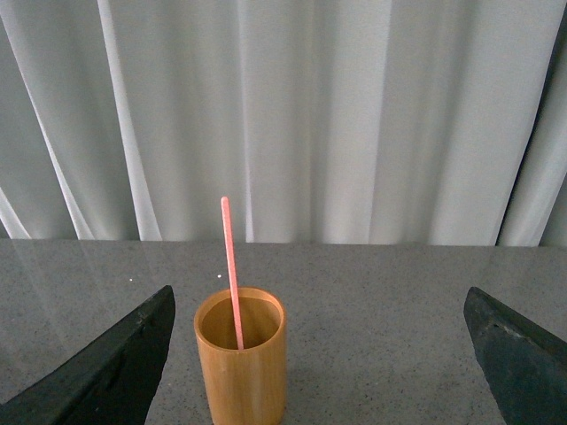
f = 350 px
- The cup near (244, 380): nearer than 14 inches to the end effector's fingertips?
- Yes.
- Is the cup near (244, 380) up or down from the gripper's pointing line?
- Down.
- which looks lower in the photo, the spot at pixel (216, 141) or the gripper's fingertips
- The gripper's fingertips.
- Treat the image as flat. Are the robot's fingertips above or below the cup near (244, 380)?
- Above.
